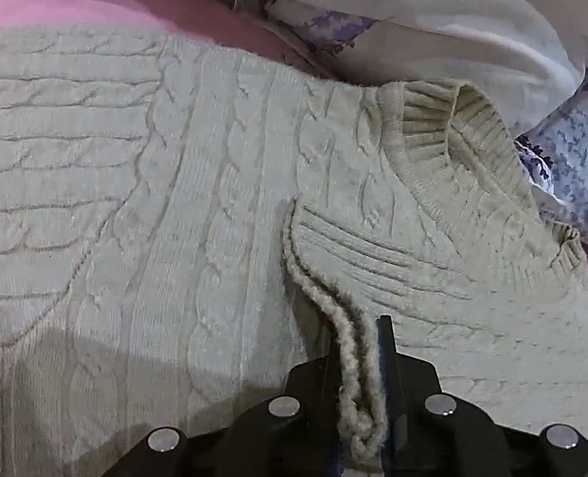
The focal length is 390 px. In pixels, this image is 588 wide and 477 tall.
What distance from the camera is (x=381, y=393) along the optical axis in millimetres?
83

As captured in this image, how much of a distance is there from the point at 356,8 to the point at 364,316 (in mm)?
114

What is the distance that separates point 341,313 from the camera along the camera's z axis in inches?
4.40

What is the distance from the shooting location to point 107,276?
9.3cm

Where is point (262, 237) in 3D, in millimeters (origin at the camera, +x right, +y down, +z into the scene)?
(-10, 0, 121)

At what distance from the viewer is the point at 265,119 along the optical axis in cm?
13.9

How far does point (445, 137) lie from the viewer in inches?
6.61

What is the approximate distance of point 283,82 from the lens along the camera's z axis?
149 millimetres

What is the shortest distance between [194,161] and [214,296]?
4.3cm

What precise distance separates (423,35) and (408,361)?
0.127 metres

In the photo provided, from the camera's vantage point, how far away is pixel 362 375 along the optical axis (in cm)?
9.3

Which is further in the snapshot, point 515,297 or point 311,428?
point 515,297

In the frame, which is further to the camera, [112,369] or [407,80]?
[407,80]

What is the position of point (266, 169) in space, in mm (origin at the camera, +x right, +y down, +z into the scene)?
(-10, -23, 131)

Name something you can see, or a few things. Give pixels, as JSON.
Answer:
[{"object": "beige cable-knit sweater", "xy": [109, 213]}]

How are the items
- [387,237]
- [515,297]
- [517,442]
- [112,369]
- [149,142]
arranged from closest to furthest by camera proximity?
[517,442]
[112,369]
[149,142]
[387,237]
[515,297]

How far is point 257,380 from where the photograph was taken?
101 mm
